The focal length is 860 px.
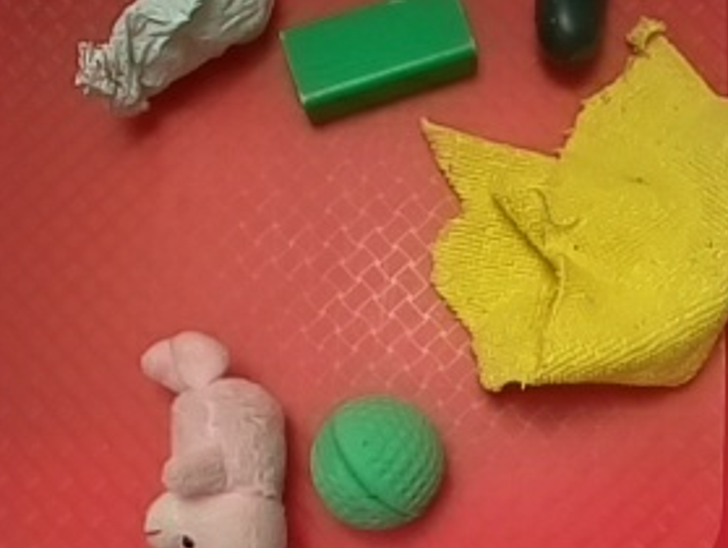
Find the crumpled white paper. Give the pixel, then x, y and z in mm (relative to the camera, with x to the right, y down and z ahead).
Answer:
(181, 14), at (-54, -77, 278)

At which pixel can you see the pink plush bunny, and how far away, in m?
(217, 484), 0.243 m

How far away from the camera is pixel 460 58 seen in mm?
280

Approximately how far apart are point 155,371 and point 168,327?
0.017m

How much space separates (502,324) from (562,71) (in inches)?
3.42

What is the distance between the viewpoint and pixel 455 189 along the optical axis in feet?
0.905

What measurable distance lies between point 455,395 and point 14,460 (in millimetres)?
142

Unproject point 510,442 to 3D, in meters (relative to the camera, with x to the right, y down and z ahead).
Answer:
(0.044, 0.050, 0.257)

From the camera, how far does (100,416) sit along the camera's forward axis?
0.278 meters

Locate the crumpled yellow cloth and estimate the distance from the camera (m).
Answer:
(604,236), 0.253 m

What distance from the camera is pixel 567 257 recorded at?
250 millimetres

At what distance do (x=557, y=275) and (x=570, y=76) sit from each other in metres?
0.069

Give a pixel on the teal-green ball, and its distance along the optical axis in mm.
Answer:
[377, 463], 236 mm

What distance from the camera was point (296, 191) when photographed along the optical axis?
28.6 cm

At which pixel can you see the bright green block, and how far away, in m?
(382,56), 0.282 m

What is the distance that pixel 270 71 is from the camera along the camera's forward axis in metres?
0.297

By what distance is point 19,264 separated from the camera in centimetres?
29.4

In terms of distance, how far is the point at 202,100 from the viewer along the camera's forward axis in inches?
11.73

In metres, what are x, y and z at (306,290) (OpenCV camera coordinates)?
(-0.018, 0.005, 0.277)
